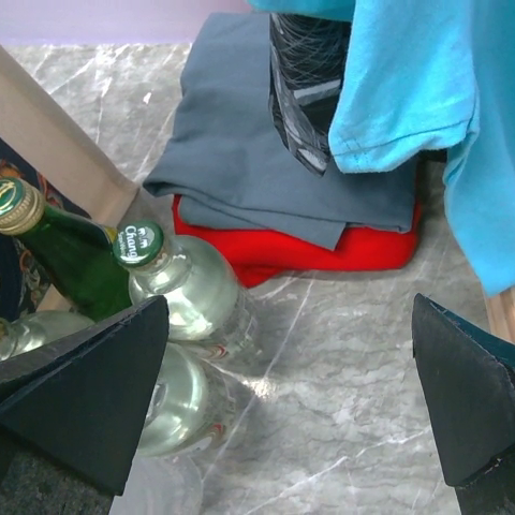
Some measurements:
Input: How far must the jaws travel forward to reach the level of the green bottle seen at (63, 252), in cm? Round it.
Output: approximately 8 cm
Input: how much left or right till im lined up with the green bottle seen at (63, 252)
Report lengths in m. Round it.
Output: 0.14 m left
